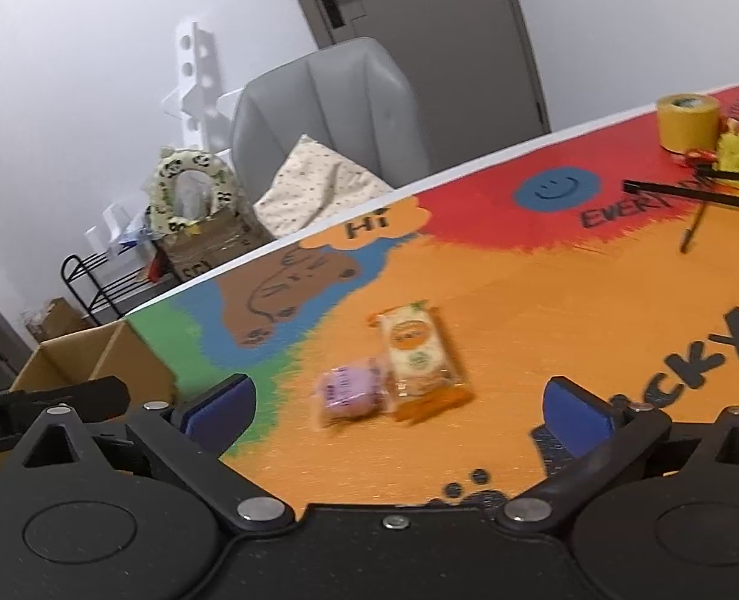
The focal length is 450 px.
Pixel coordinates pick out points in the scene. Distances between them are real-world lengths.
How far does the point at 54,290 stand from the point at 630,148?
9.296 feet

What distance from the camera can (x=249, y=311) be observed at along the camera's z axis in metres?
0.49

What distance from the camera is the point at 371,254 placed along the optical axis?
48.2 centimetres

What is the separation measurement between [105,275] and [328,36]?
1707 millimetres

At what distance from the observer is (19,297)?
225.2cm

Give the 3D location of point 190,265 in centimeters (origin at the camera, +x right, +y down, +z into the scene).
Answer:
(-77.4, -14.2, 185.6)

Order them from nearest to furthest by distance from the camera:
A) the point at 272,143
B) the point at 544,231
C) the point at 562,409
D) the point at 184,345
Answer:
the point at 562,409 < the point at 544,231 < the point at 184,345 < the point at 272,143

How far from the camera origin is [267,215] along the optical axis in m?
1.04

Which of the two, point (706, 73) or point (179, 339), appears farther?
point (706, 73)

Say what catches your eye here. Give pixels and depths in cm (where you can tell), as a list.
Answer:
- orange-and-cream packet (418, 355): 30.8 cm
- black folding stand (729, 199): 30.6 cm
- cardboard box (97, 355)
- yellow tape roll (687, 120): 37.2 cm

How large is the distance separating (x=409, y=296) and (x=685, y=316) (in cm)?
23.3

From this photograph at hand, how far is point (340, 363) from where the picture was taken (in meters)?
0.37

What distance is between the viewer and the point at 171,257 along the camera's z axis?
72.21 inches

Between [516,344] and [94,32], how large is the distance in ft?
7.08

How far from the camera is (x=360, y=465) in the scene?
11.30 inches

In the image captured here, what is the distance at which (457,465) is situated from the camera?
0.855ft

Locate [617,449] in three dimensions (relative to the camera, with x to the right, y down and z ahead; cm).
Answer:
(4.5, 2.8, 7.1)

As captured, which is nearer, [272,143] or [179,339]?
[179,339]
